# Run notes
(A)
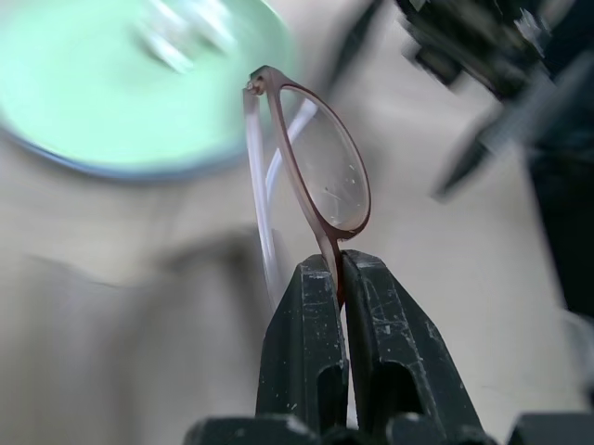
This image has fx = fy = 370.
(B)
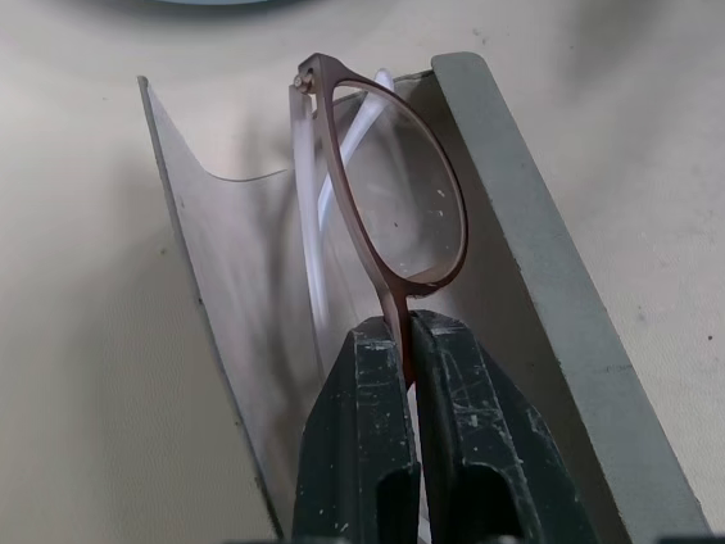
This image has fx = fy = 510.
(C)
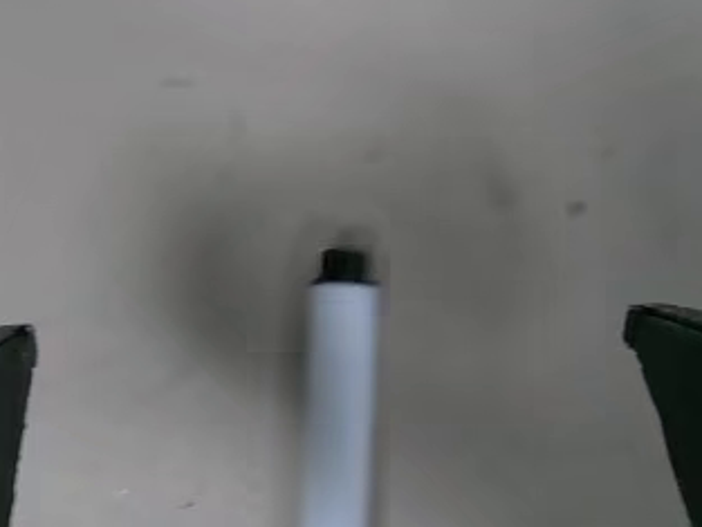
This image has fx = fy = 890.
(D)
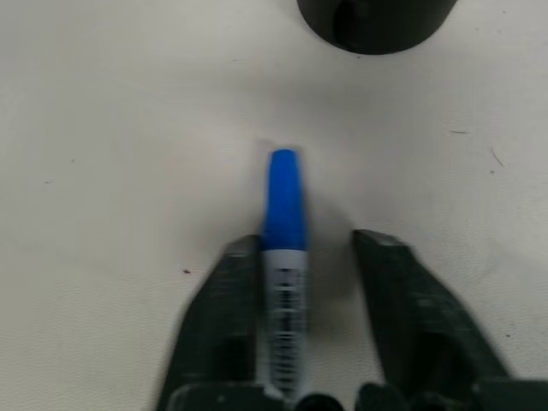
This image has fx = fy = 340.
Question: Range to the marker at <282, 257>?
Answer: 96 mm

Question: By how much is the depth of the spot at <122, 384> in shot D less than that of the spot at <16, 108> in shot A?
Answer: 109 mm

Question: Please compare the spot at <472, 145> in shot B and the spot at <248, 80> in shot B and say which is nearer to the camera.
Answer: the spot at <472, 145> in shot B

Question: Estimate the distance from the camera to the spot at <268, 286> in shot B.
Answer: 136 mm

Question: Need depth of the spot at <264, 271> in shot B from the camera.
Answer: 138 mm

